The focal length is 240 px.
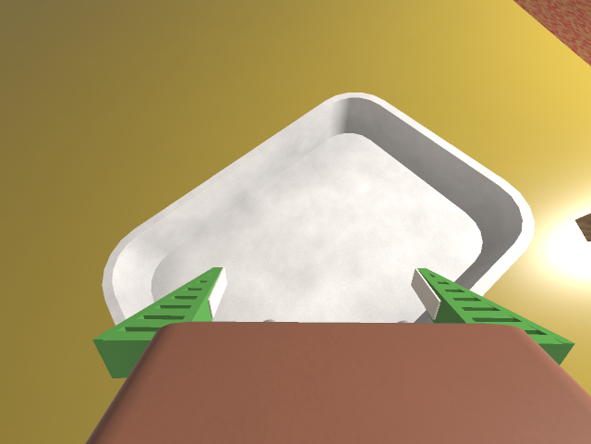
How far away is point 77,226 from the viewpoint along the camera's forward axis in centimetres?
22.4

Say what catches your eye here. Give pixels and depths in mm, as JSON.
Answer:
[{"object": "tray", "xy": [329, 224], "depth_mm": 199}]

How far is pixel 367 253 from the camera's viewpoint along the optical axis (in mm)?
186

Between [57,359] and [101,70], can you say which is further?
[101,70]

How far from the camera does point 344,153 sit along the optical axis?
0.744 ft

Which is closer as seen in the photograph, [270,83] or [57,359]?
[57,359]

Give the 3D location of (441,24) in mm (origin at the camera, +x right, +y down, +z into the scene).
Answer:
(179, -241, 297)

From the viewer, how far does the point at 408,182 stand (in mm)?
208

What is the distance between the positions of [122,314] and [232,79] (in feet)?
0.883

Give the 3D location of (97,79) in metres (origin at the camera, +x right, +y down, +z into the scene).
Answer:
(-0.256, -0.184, 0.313)

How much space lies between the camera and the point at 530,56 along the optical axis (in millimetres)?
261

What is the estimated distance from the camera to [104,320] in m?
0.186

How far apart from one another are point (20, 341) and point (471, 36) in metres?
0.525

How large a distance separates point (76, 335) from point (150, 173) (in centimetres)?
14.7

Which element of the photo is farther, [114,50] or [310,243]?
[114,50]

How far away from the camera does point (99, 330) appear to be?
0.601ft

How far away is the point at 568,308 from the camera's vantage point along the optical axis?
162 mm

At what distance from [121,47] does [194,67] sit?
0.424 feet
